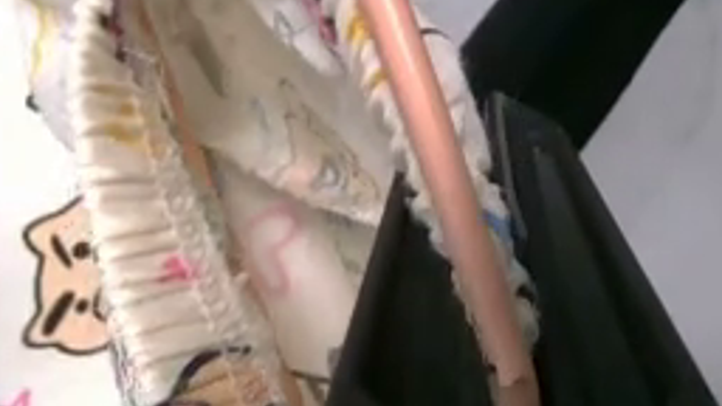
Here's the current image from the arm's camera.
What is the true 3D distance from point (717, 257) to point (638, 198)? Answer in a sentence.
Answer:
That's roughly 0.14 m.
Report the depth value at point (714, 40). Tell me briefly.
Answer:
Roughly 1.43 m.
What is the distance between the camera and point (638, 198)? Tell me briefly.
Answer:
About 1.31 m.
